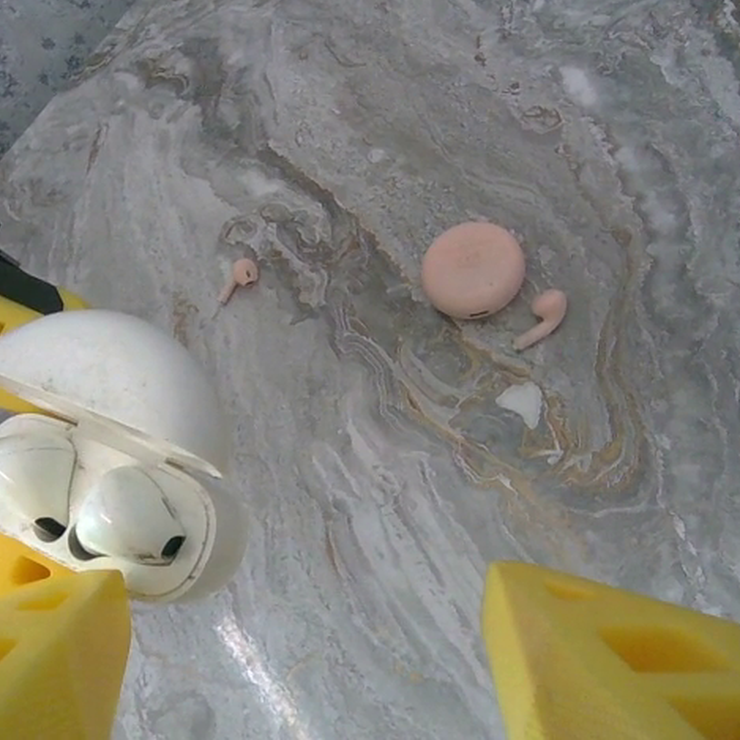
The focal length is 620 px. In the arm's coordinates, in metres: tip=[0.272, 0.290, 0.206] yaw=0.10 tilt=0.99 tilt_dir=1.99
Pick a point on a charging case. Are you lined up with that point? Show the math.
Charging case: pixel (127, 396)
Going straight down, the gripper lands at: (510, 645)
Gap right in the picture ≈ -0.013 m
Gap up in the picture ≈ 0.023 m
Picture right, in the arm's axes = (cos(yaw), sin(yaw)) = (cos(0.10), sin(0.10)) = (0.995, 0.100)
Picture up, in the arm's axes = (-sin(yaw), cos(yaw)) = (-0.100, 0.995)
Move = gap right × picture right + gap up × picture up = -0.013 × (0.995, 0.100) + 0.023 × (-0.100, 0.995) = (-0.015, 0.022) m
New position = tip + move = (0.272, 0.290) + (-0.015, 0.022) = (0.257, 0.312) m
Length of the move = √((-0.015)² + 0.022²) = 0.027 m
Lined up (within 0.02 m)? 0.027 ≥ 0.02, so no
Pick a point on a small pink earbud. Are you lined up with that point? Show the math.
Small pink earbud: pixel (245, 270)
Going straight down, the gripper lands at: (510, 645)
Gap right in the picture ≈ -0.118 m
Gap up in the picture ≈ 0.209 m
Picture right, in the arm's axes = (cos(yaw), sin(yaw)) = (cos(0.10), sin(0.10)) = (0.995, 0.100)
Picture up, in the arm's axes = (-sin(yaw), cos(yaw)) = (-0.100, 0.995)
Move = gap right × picture right + gap up × picture up = -0.118 × (0.995, 0.100) + 0.209 × (-0.100, 0.995) = (-0.138, 0.196) m
New position = tip + move = (0.272, 0.290) + (-0.138, 0.196) = (0.134, 0.486) m
Length of the move = √((-0.138)² + 0.196²) = 0.240 m
Lined up (within 0.02 m)? 0.240 ≥ 0.02, so no
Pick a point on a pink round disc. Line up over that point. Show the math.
Pink round disc: pixel (474, 265)
Going straight down, the gripper lands at: (510, 645)
Gap right in the picture ≈ 0.014 m, after correcting for the viewing angle (in raw pixels, the point is left of the landing spot)
Gap up in the picture ≈ 0.162 m
Picture right, in the arm's axes = (cos(yaw), sin(yaw)) = (cos(0.10), sin(0.10)) = (0.995, 0.100)
Picture up, in the arm's axes = (-sin(yaw), cos(yaw)) = (-0.100, 0.995)
Move = gap right × picture right + gap up × picture up = 0.014 × (0.995, 0.100) + 0.162 × (-0.100, 0.995) = (-0.002, 0.163) m
New position = tip + move = (0.272, 0.290) + (-0.002, 0.163) = (0.270, 0.453) m
Length of the move = √((-0.002)² + 0.163²) = 0.163 m
Already lined up (within 0.02 m)? 0.163 ≥ 0.02, so no
